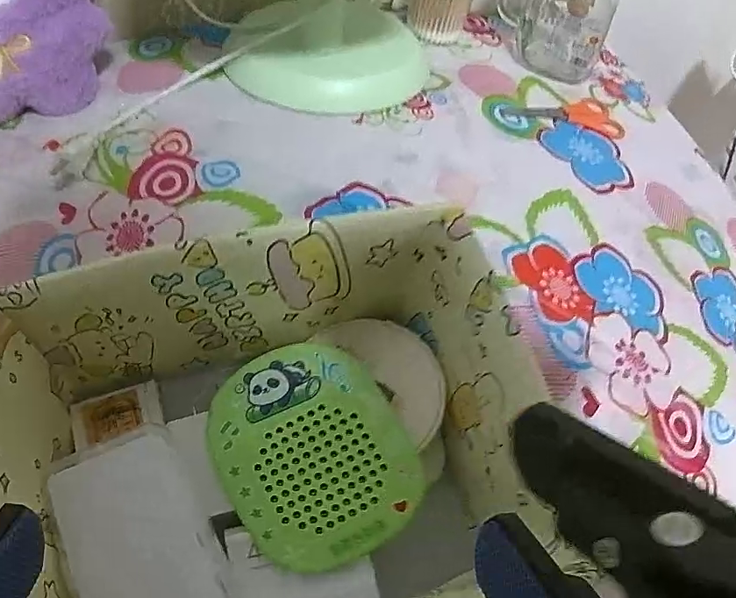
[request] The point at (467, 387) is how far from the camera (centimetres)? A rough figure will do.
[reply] Roughly 22cm from the viewpoint.
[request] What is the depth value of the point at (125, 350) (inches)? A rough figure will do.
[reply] Estimated at 8in.
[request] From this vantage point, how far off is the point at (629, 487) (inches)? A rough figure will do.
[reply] Estimated at 3in.
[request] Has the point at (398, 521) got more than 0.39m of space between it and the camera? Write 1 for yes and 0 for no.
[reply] 0
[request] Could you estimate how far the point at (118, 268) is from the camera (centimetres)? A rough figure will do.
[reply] Maybe 18cm.
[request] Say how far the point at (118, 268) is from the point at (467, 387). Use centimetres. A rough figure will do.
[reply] 14cm
